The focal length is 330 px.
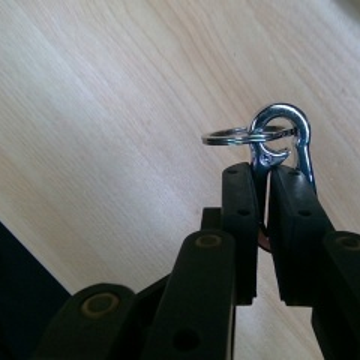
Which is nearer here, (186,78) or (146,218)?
(186,78)

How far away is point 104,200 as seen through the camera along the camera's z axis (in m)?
0.193

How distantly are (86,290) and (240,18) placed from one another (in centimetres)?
14.6

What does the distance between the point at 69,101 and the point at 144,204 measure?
68 mm

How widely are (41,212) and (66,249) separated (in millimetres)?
26

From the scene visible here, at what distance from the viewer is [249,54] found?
16.2 cm

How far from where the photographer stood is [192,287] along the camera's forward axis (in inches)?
2.39

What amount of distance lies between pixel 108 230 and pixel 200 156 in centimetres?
6.9

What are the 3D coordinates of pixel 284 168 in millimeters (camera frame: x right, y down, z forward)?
(37, -4, 112)

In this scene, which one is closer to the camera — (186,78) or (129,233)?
(186,78)

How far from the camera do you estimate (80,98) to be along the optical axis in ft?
0.599

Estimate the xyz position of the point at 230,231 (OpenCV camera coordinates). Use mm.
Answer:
(13, 13, 81)

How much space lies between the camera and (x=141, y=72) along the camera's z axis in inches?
6.85

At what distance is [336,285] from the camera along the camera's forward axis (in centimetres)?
6.1

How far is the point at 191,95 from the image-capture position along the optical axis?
172 mm

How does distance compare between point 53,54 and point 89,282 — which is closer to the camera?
point 53,54

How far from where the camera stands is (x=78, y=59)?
178 mm

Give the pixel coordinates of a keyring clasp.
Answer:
[279,135]
